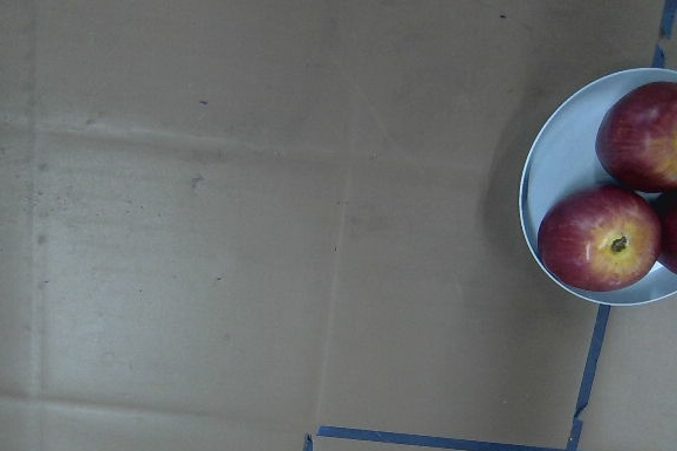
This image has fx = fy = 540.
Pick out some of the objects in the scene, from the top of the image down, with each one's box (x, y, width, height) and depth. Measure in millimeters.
1. white bowl: [519, 68, 158, 238], 429 mm
2. red apple: [596, 82, 81, 110], 372 mm
3. red apple: [538, 184, 123, 108], 378 mm

